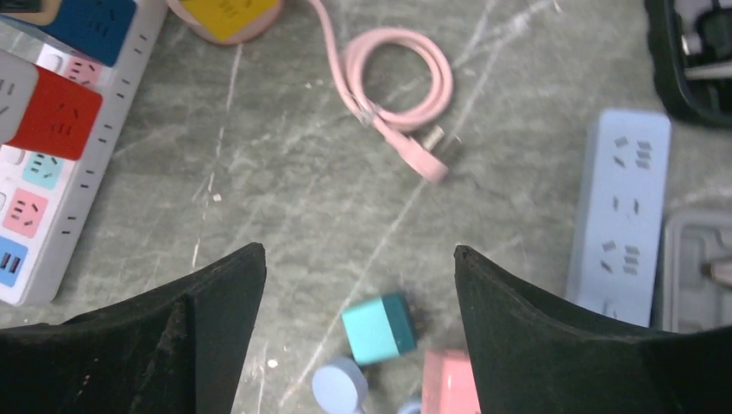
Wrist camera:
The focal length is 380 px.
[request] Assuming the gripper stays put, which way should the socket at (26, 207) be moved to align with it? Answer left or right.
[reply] right
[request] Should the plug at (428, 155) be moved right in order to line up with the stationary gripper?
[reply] no
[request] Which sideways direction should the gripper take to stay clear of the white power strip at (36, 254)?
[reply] right
